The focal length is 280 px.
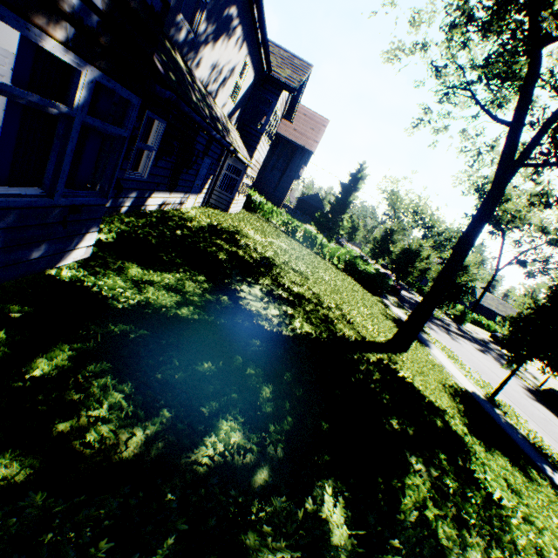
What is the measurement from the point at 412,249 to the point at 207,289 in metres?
25.1

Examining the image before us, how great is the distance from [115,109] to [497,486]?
10.7m

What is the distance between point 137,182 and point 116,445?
6601 millimetres

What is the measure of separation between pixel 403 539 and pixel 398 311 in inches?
845

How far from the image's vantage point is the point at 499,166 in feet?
34.2

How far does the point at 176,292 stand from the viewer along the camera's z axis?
5.14 meters

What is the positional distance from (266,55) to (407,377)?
42.6ft

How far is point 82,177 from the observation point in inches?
155

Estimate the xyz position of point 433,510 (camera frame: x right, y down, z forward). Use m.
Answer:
(2.10, 3.14, 3.78)

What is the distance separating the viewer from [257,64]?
11727mm

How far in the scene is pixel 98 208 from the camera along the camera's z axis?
166 inches

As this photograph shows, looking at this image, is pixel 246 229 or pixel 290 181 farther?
pixel 290 181

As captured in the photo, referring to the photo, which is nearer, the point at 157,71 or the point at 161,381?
the point at 161,381

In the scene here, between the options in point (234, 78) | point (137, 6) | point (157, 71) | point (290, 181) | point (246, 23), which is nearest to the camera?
point (137, 6)

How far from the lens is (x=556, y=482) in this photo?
342 inches

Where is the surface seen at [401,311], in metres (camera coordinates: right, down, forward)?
(10.14, 2.71, 23.09)

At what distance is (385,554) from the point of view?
2.55 meters

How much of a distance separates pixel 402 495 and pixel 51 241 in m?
5.64

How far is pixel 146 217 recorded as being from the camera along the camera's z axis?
7.72m

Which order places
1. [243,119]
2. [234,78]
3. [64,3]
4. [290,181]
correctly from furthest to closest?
[290,181] → [243,119] → [234,78] → [64,3]

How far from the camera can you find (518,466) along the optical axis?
8055 millimetres

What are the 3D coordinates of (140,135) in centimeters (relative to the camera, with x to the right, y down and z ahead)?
(-315, -327, 636)
